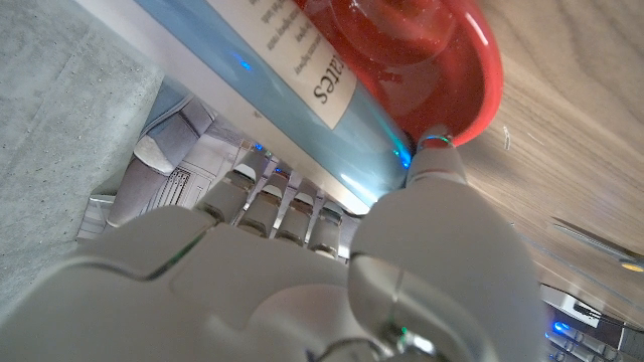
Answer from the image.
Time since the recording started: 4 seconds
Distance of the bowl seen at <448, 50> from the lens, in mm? The bowl seen at <448, 50> sits about 153 mm away.
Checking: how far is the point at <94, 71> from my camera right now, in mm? Estimated at 447 mm.
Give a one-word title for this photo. Grasping
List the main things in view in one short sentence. A robot hand, a blue object with a printed label, a red dish and a wood-grain surface are in view.
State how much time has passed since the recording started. 4 seconds
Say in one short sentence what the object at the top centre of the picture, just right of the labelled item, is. It is a shiny red bowl or dish.
